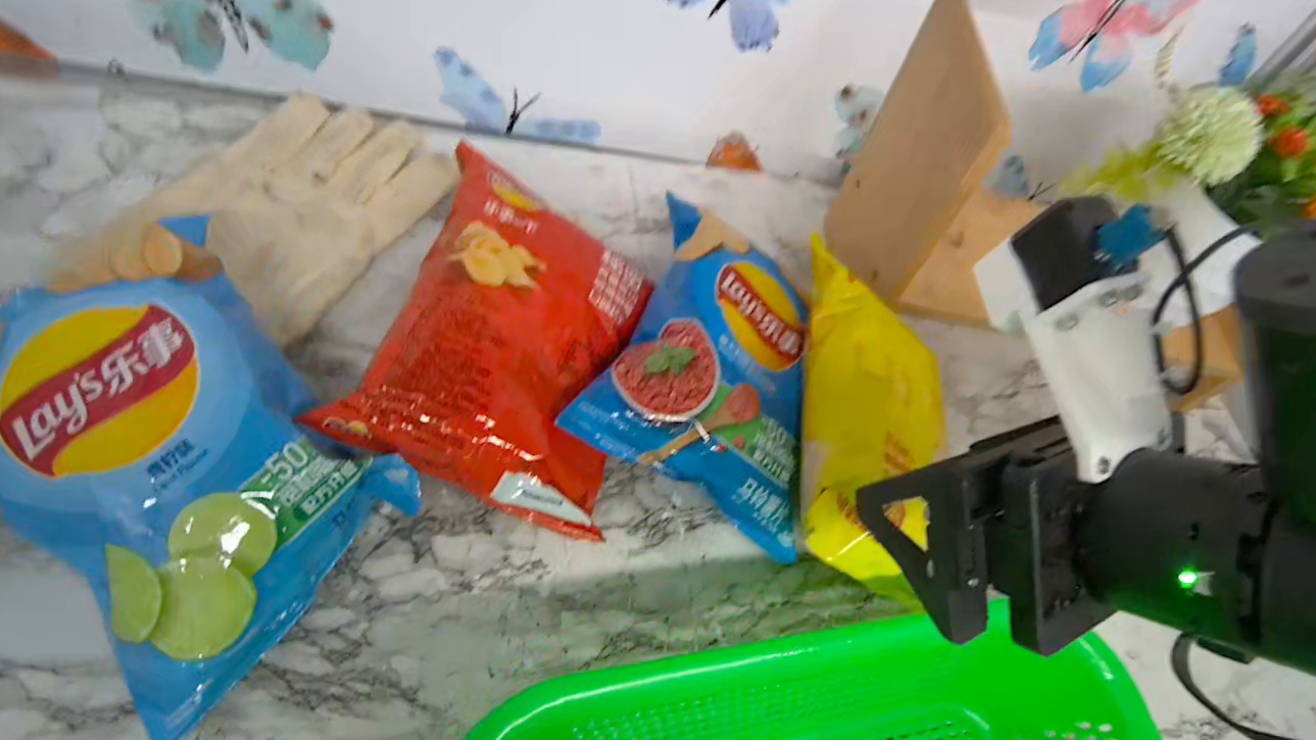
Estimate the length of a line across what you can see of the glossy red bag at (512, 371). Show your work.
Actual size ≈ 17.5 cm
Opposite edges: (449, 483), (591, 235)
Size in pixels = √((591 - 449)² + (483 - 235)²) = 286 px
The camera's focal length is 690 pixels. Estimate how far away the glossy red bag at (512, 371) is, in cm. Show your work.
Depth = focal length × actual size / size in pixels = 690 × 17.5 / 286 = 42.2 cm
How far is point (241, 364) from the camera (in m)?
0.332
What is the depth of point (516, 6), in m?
0.519
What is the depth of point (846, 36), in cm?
58.8
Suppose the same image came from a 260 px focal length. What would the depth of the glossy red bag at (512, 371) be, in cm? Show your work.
Depth = focal length × actual size / size in pixels = 260 × 17.5 / 286 = 15.9 cm
